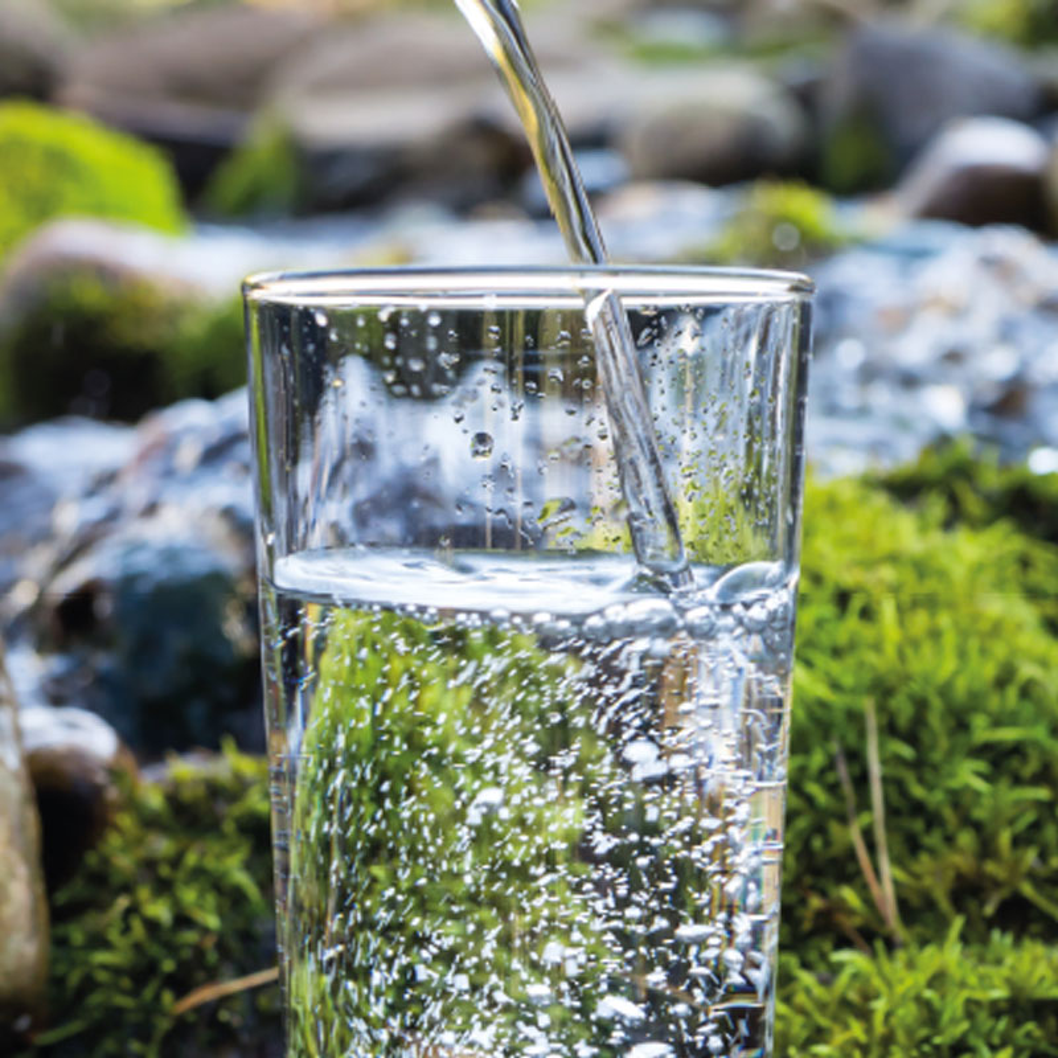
**distance the rock @ <155, 589> and the moss-covered rock @ <776, 228>
(in mm) Format: JSON**
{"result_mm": 739}

**How far away does the moss-covered rock @ <776, 228> sit from the point where this was shot, in mm? Format: JSON**
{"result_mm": 1442}

